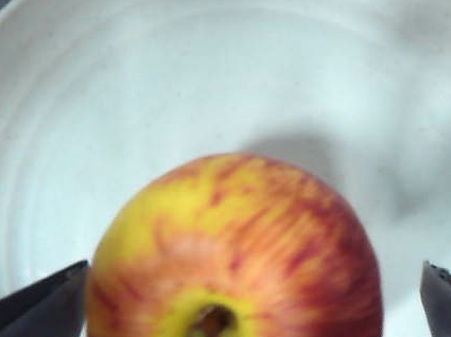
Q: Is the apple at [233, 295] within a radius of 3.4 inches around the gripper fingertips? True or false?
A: True
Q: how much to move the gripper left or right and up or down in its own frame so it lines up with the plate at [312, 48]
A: 1.4 centimetres right, 5.8 centimetres up
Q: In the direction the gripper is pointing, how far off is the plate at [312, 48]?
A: Approx. 3.6 centimetres
